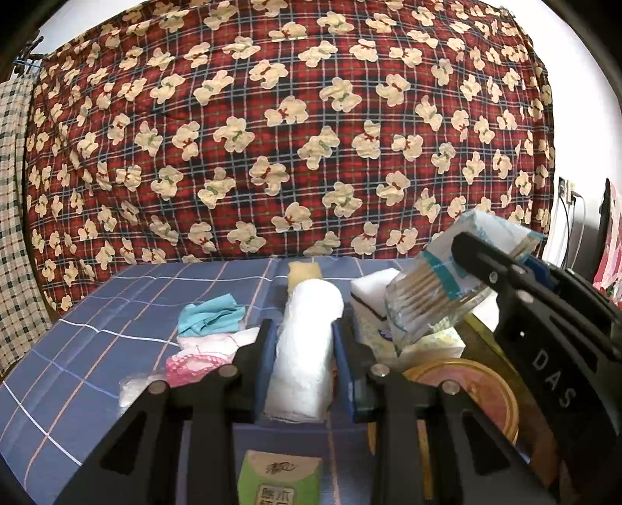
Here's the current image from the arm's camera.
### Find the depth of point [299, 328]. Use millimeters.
Approx. 113 mm

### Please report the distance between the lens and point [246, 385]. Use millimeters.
Approx. 73 mm

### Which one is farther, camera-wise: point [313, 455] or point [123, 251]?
Point [123, 251]

